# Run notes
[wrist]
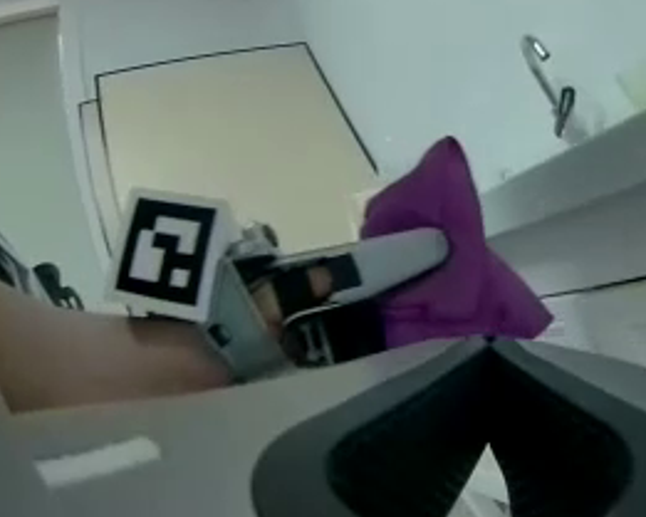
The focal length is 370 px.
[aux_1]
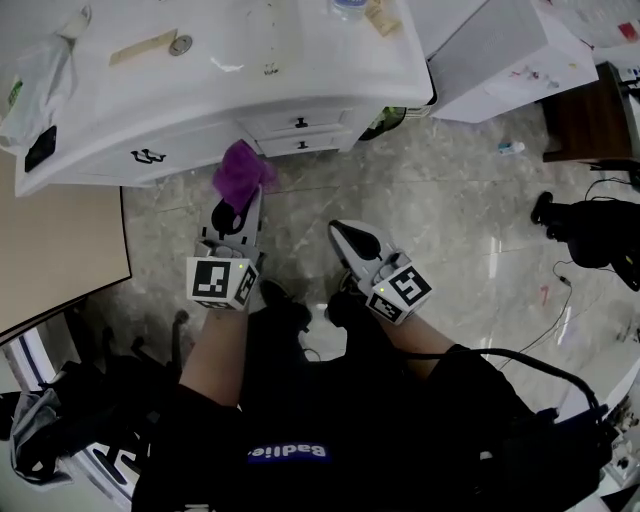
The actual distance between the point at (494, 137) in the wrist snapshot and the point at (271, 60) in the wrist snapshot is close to 1110 mm.
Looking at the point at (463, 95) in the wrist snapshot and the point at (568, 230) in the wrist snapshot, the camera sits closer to the point at (568, 230) in the wrist snapshot.
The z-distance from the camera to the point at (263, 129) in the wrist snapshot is 1469 mm.
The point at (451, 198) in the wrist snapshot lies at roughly 232 mm from the camera.
